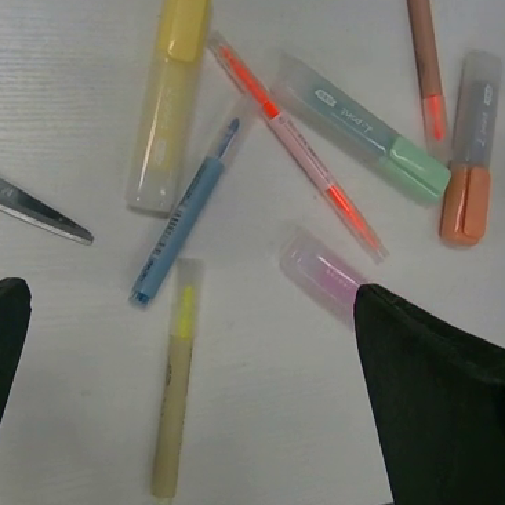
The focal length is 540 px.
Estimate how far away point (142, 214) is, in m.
0.26
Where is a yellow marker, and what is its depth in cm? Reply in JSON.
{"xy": [166, 464], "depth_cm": 25.7}
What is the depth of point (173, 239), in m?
0.26
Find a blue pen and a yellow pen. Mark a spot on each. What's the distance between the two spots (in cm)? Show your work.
Blue pen: at (206, 180), depth ≈ 26.7 cm
Yellow pen: at (169, 101), depth ≈ 25.9 cm
Gap across the image ≈ 4.1 cm
Depth gap = 26.7 − 25.9 = 0.8 cm
Total distance = √(gap across the image² + depth gap²) = √(4.1² + 0.8²) = 4.2 cm
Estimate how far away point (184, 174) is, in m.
0.27
